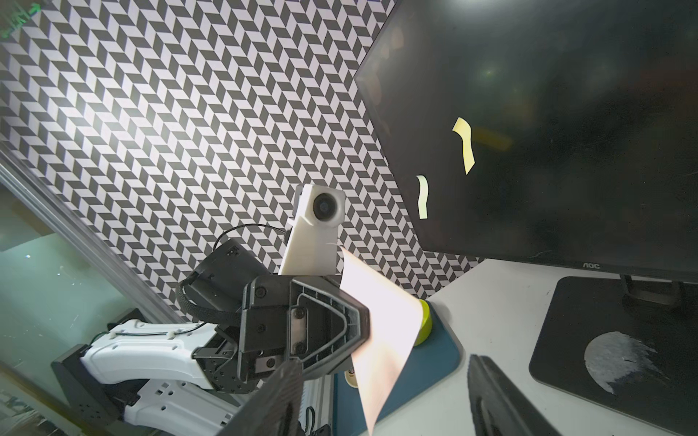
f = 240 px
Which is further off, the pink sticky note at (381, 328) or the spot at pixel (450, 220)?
the spot at pixel (450, 220)

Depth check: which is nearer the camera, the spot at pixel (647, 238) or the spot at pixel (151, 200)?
the spot at pixel (647, 238)

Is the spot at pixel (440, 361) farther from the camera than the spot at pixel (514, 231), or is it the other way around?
the spot at pixel (440, 361)

